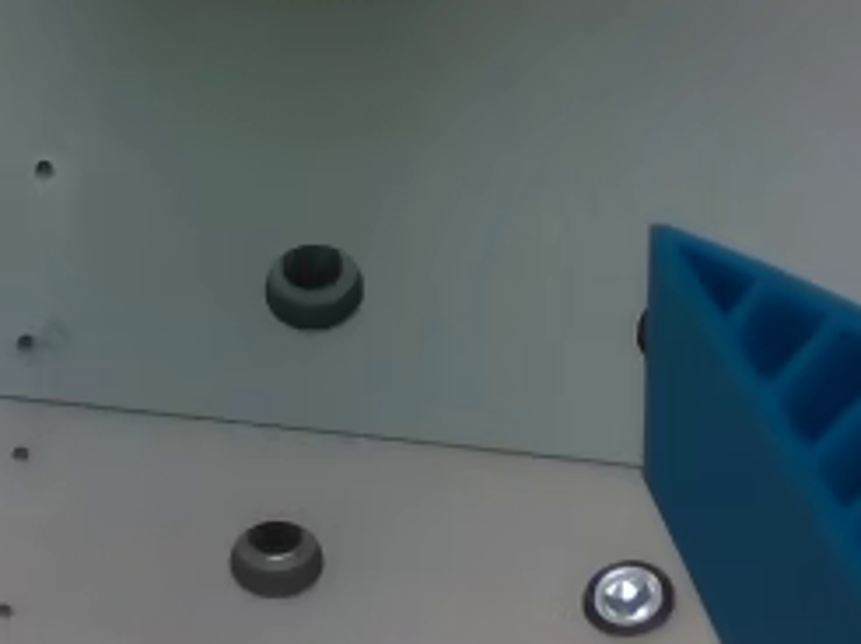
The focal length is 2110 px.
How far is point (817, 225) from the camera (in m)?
0.306
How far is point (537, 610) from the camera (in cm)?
33.5
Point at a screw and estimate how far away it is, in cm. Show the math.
Location: (628, 596)
Endpoints: (586, 598), (673, 598)
Size in the image = 673 - 586 = 87 px
Real size ≈ 1.4 cm
Distance from the camera = focal length * real size / size in the image = 2110 * 1.4 / 87 = 34.0 cm
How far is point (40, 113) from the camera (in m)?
0.298
